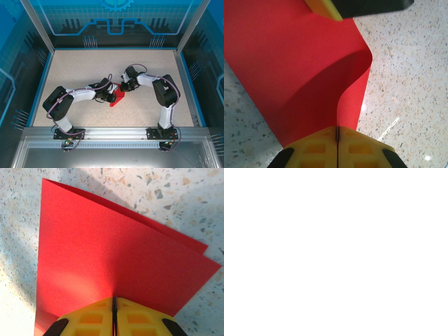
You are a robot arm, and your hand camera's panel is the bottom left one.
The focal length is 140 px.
### Along the gripper's pointing direction, how far is the fingertip plane from the paper at (105, 259)?
0.7 centimetres

### For the paper at (105, 259), give the up-or-down offset from the gripper's boresight in the wrist image.
Up by 3.1 centimetres

### How far does the paper at (105, 259) sit to either side of the jaws?
Left by 0.6 centimetres

